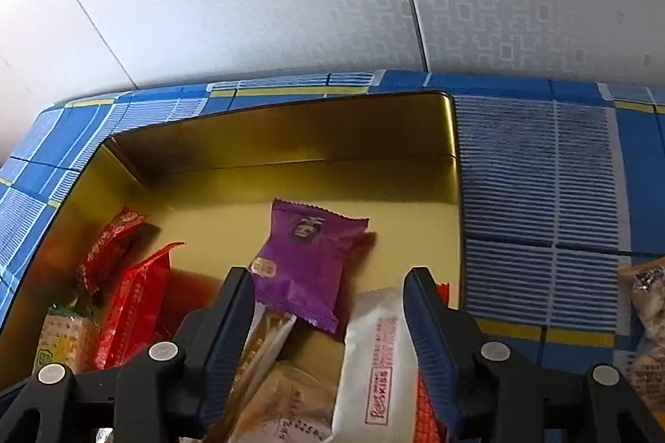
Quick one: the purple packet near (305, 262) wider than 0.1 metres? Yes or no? No
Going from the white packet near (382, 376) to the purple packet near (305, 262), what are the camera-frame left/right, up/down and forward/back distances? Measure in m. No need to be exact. left: 0.04, then up: 0.04, then forward: 0.06
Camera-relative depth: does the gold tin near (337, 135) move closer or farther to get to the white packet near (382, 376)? closer
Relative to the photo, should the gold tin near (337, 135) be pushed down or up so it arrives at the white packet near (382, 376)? down
